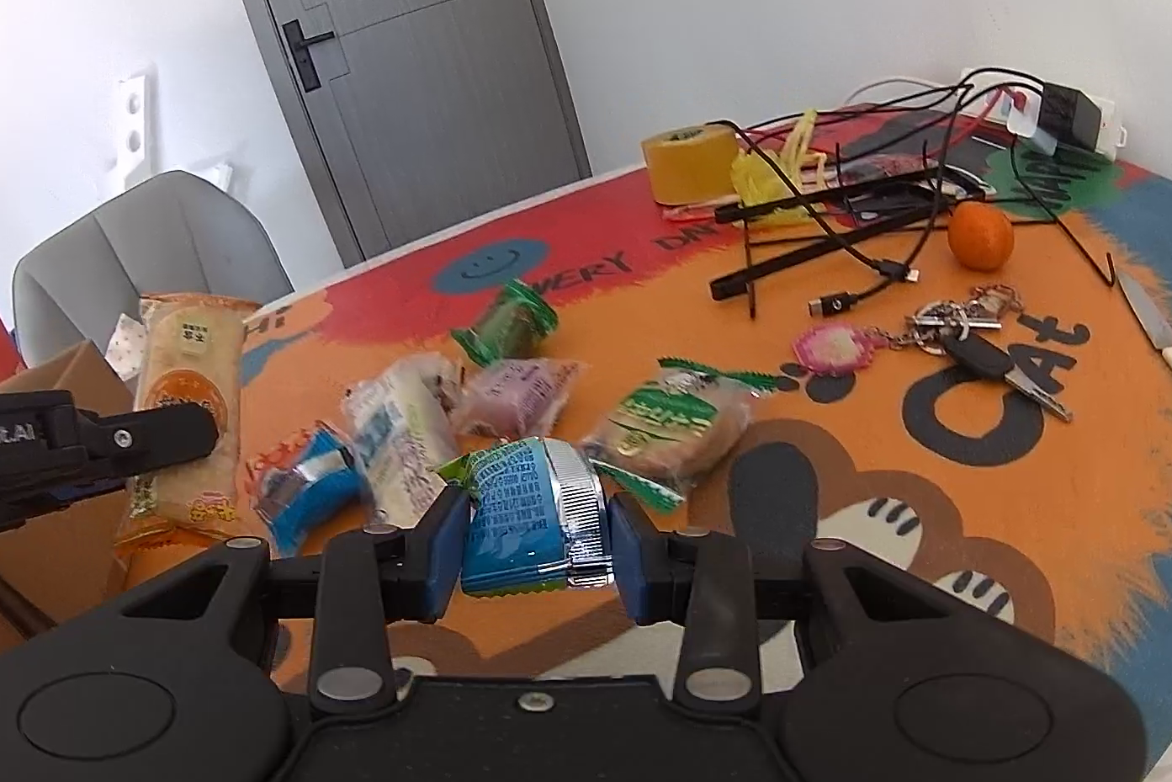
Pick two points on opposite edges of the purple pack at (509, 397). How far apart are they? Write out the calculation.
Actual size ≈ 5.1 cm
Opposite edges: (460, 394), (567, 401)
Size in pixels = √((567 − 460)² + (401 − 394)²) = 107 px
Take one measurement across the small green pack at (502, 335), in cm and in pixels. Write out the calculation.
Actual size ≈ 5.1 cm
Opposite edges: (473, 361), (544, 299)
Size in pixels = √((544 − 473)² + (361 − 299)²) = 94 px
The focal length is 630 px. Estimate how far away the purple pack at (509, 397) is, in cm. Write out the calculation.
Distance = focal length × actual size / size in pixels = 630 × 5.1 / 107 = 30.0 cm
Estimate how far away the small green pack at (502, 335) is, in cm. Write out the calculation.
Distance = focal length × actual size / size in pixels = 630 × 5.1 / 94 = 34.2 cm
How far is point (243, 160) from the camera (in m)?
1.746
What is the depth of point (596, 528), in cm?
12.3
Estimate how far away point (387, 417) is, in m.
0.276
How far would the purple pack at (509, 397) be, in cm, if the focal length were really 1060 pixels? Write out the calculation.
Distance = focal length × actual size / size in pixels = 1060 × 5.1 / 107 = 50.5 cm
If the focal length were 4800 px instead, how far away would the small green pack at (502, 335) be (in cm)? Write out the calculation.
Distance = focal length × actual size / size in pixels = 4800 × 5.1 / 94 = 260.4 cm
